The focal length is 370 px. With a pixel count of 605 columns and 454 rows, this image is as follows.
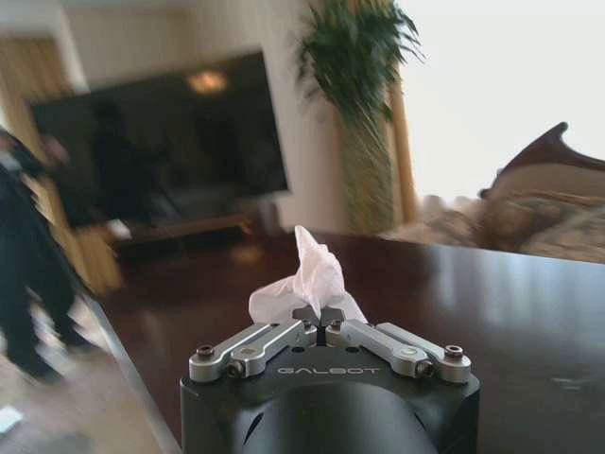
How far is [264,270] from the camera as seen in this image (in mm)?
634

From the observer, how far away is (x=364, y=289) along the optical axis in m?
0.464

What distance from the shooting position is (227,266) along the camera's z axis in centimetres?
70.8

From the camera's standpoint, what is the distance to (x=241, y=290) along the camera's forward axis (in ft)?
1.835

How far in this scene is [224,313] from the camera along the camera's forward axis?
49.1cm

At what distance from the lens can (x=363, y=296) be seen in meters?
0.447

